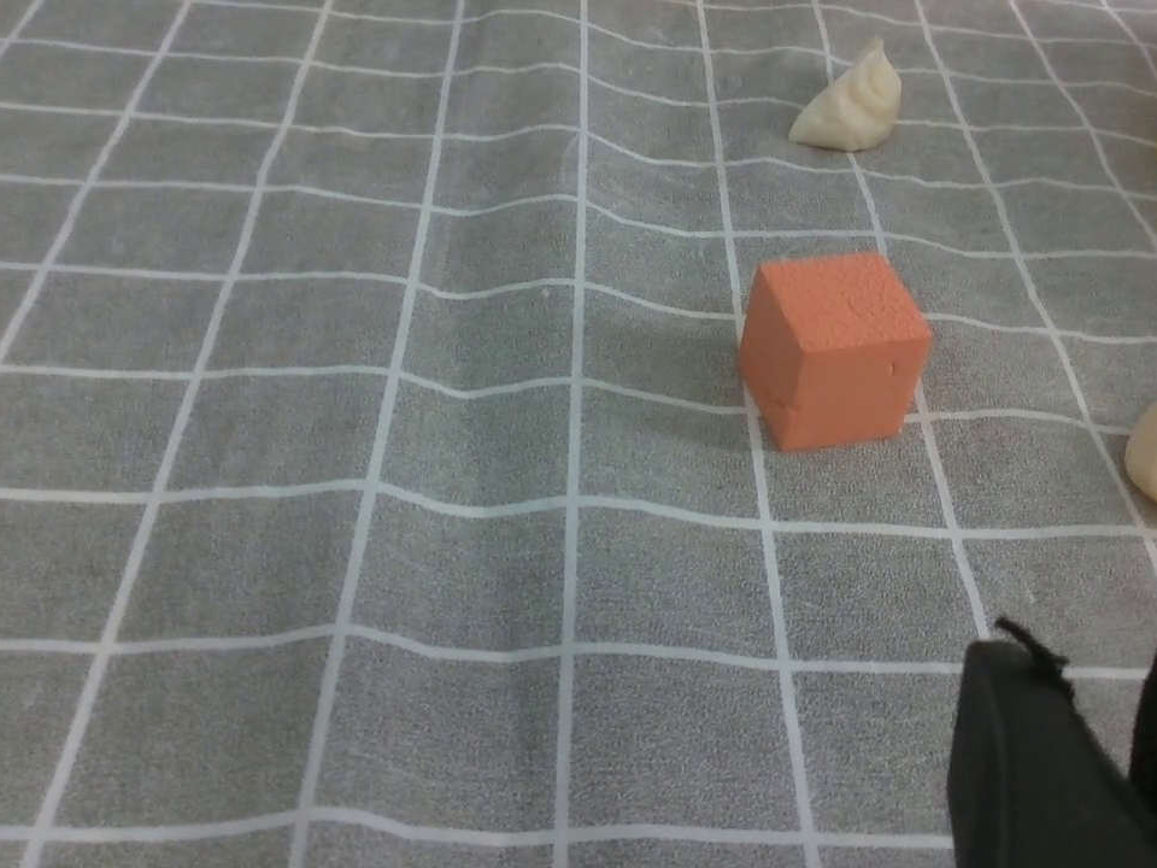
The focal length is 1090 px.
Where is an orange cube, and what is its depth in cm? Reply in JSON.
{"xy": [837, 333], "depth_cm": 26.7}
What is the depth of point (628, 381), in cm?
29.3
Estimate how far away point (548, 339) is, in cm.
29.8
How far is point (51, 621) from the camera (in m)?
0.225
